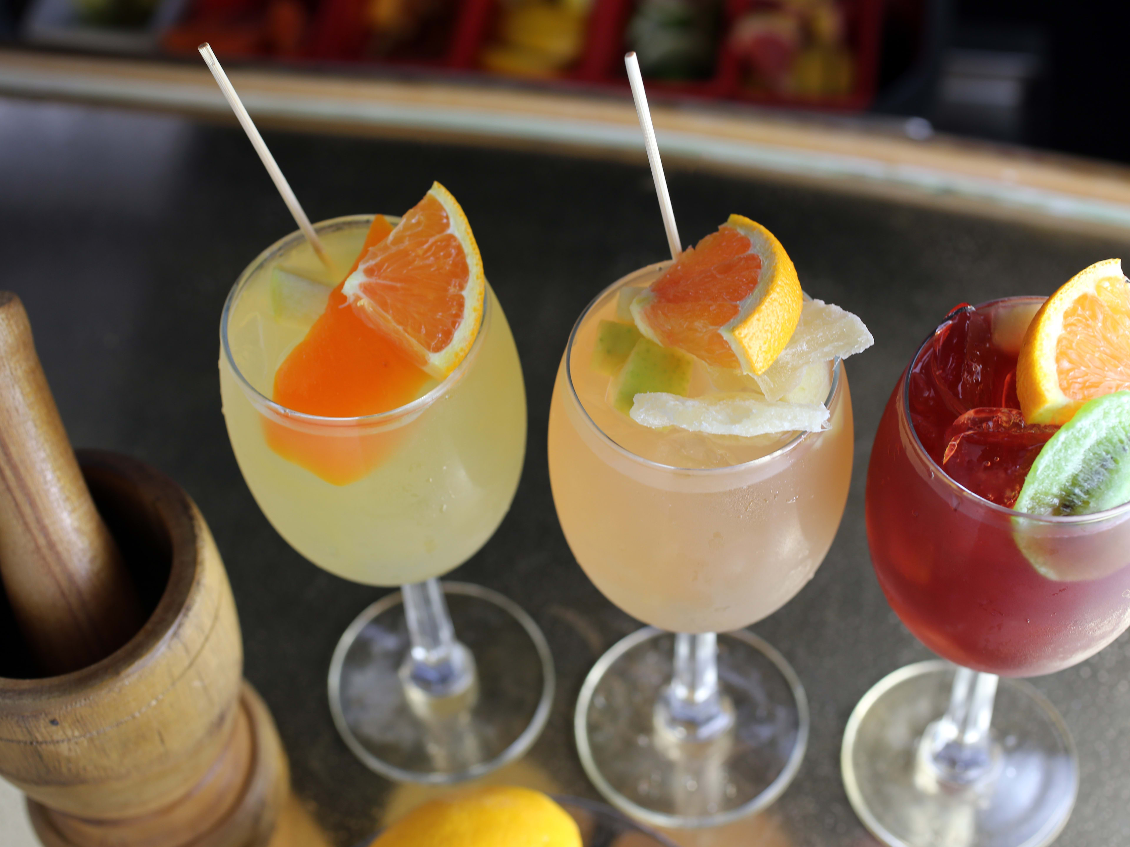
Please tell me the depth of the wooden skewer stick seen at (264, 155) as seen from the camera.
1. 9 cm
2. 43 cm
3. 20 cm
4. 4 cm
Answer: 2
